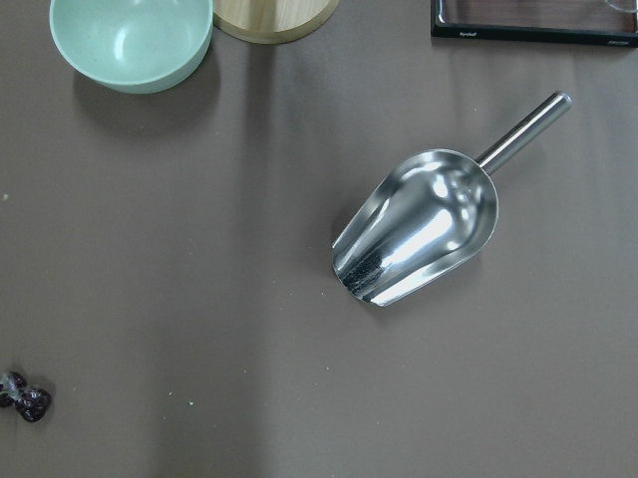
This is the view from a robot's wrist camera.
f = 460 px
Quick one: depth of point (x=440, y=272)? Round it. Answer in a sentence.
That's 15 in.
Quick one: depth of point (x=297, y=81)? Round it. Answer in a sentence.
That's 17 in.
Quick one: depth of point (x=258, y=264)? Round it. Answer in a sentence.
That's 16 in.
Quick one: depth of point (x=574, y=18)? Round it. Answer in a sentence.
That's 17 in.
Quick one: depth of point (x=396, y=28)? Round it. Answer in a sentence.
That's 18 in.
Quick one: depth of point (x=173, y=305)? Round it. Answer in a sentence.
That's 16 in.
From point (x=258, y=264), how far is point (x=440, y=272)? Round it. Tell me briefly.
Approximately 6 in.
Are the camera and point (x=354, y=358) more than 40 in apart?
no
